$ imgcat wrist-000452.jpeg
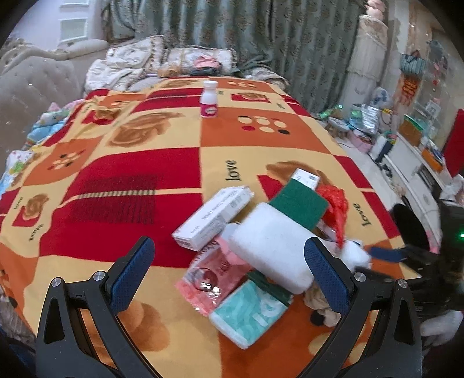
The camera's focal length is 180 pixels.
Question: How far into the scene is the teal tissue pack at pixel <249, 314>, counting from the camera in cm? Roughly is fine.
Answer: 14 centimeters.

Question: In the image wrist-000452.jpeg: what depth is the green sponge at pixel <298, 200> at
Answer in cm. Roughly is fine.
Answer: 22 centimeters.

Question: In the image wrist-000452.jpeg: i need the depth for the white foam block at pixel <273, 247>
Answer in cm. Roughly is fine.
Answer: 15 centimeters.

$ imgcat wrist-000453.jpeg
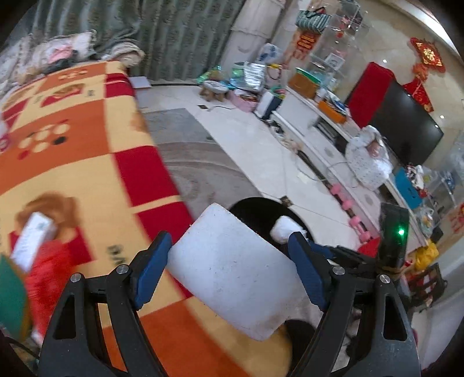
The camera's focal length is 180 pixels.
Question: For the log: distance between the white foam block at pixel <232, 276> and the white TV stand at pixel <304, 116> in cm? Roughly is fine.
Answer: 164 centimeters.

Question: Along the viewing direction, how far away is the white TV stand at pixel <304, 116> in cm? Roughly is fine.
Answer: 142 centimeters.

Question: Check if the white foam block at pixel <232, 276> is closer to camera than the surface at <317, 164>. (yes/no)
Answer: Yes.

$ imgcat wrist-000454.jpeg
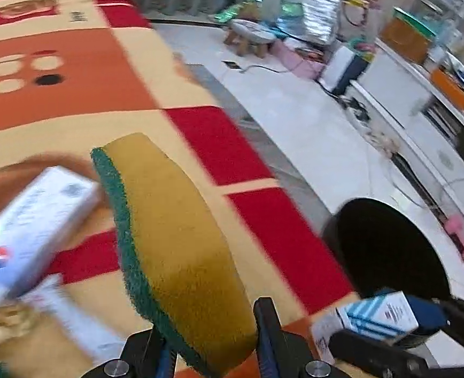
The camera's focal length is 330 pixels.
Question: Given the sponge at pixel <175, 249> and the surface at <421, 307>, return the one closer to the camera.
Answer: The sponge at pixel <175, 249>.

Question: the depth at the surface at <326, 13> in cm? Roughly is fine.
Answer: 180 centimeters.

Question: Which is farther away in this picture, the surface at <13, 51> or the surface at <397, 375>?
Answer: The surface at <13, 51>.

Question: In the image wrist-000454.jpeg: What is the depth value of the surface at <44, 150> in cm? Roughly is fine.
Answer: 27 centimeters.

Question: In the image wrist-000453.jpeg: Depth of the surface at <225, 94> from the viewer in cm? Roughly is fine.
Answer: 179 centimeters.

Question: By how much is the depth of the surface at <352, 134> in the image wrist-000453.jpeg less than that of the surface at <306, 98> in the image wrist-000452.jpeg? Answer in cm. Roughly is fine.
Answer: 85 centimeters.

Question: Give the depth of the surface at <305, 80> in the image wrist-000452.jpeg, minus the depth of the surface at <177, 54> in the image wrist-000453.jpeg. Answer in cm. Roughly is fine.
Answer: 26 centimeters.

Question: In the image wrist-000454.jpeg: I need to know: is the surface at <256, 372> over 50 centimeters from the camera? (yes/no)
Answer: No.

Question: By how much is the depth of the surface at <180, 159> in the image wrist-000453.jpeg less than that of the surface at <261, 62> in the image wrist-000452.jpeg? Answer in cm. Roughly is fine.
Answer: 47 centimeters.

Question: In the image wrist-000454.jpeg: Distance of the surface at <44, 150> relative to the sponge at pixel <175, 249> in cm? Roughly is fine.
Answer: 25 centimeters.

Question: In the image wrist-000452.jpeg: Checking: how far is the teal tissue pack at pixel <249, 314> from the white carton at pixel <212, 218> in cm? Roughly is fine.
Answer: 12 centimeters.

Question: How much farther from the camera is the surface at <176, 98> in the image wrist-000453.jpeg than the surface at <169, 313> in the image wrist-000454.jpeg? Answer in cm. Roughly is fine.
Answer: 141 centimeters.

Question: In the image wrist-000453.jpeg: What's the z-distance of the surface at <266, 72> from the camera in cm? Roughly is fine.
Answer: 162 centimeters.

